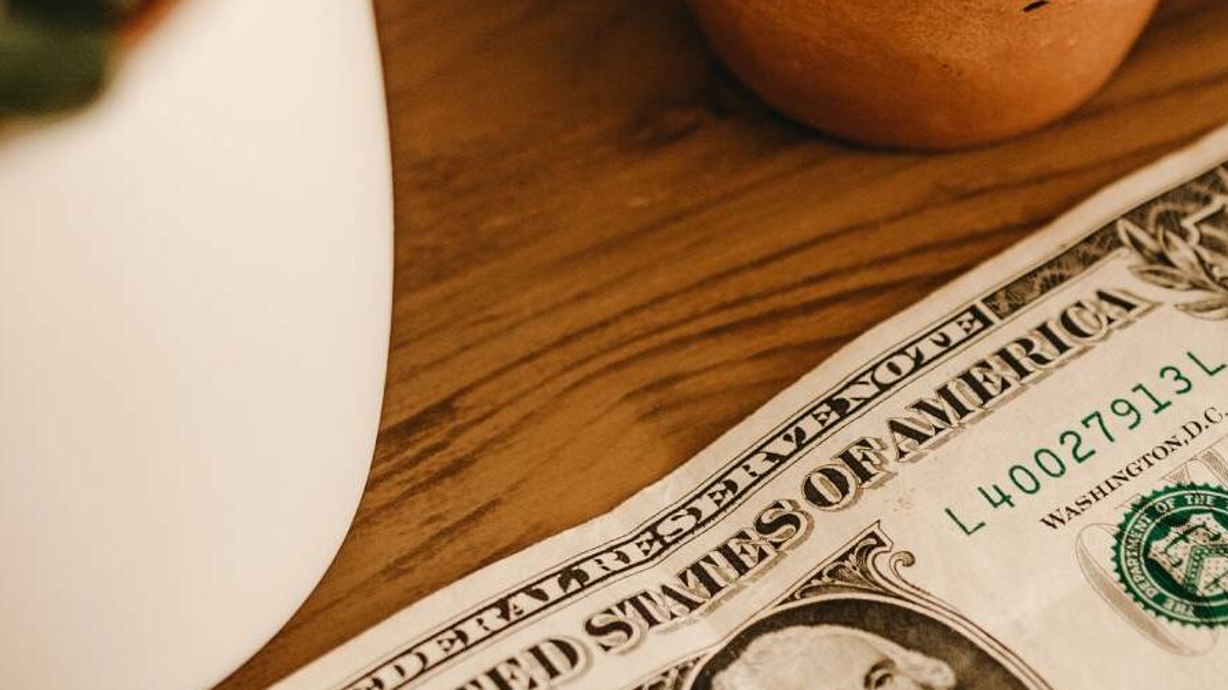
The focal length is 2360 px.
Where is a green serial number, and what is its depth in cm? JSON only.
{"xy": [1096, 433], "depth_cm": 24.7}
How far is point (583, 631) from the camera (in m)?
0.235
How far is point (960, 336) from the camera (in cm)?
25.4
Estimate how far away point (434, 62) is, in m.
0.278
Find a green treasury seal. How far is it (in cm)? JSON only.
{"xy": [1202, 554], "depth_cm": 23.9}
